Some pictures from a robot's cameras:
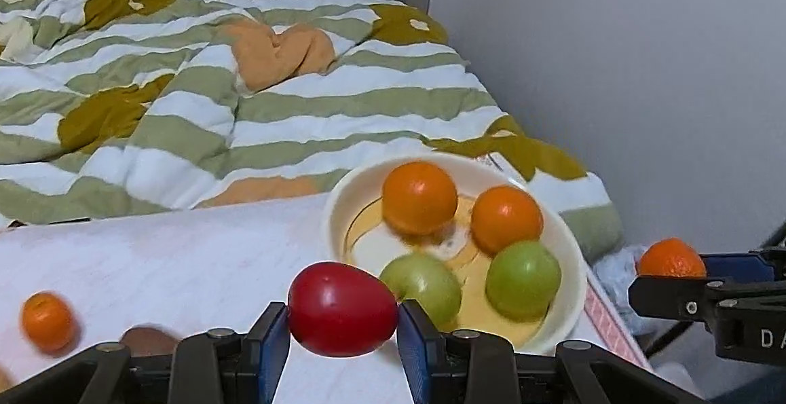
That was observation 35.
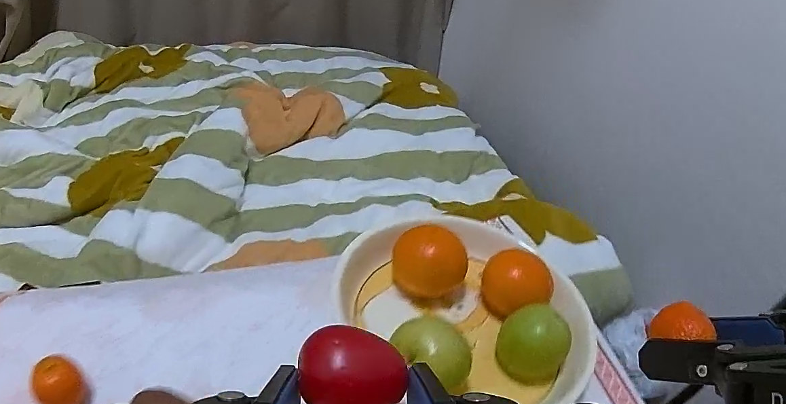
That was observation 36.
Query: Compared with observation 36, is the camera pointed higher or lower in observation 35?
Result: lower
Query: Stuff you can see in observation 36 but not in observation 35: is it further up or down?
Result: up
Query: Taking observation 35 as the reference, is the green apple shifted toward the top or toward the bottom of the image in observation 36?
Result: toward the bottom
